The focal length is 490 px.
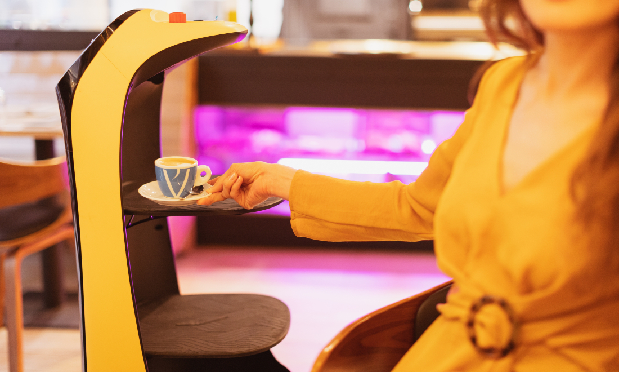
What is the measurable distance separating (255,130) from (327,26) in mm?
1914

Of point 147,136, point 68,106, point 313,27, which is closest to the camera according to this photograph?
point 68,106

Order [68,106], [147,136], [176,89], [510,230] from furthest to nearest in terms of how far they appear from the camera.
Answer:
[176,89] → [147,136] → [68,106] → [510,230]

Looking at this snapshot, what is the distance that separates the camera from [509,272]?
0.63m

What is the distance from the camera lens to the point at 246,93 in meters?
2.83

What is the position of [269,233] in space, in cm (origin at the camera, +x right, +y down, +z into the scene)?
(-25, 29, 301)

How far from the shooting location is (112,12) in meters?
4.59

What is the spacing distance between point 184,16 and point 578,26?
649 millimetres

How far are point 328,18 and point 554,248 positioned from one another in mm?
4292

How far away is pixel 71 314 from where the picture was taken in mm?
2217

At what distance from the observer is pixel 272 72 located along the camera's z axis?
279 cm

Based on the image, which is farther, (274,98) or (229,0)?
(229,0)

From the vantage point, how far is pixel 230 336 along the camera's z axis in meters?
1.07

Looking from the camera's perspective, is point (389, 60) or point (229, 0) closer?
point (389, 60)

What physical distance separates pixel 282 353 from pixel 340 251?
1.08 metres

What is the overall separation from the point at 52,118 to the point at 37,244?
67 cm

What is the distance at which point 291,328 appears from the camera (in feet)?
7.14

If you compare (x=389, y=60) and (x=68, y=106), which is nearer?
(x=68, y=106)

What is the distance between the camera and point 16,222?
1.74 m

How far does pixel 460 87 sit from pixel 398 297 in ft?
4.00

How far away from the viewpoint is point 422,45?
3.20 meters

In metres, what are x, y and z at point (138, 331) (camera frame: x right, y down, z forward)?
(-0.32, 0.27, 0.92)

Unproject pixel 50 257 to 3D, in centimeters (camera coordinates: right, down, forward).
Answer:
(-117, 32, 222)
